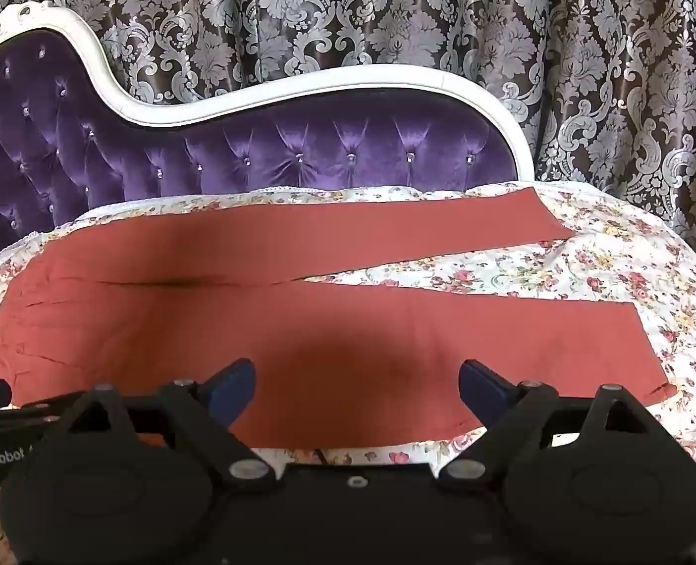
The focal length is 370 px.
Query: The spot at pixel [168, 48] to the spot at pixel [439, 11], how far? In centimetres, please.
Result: 53.9 cm or so.
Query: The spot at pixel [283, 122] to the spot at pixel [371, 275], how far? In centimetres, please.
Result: 34.3 cm or so.
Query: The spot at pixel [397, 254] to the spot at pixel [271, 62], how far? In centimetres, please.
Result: 43.1 cm or so.
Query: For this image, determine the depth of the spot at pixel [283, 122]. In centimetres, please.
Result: 57.4 cm from the camera.
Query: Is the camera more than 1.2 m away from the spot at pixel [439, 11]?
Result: No
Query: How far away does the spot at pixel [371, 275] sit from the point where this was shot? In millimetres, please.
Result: Maybe 397 mm.
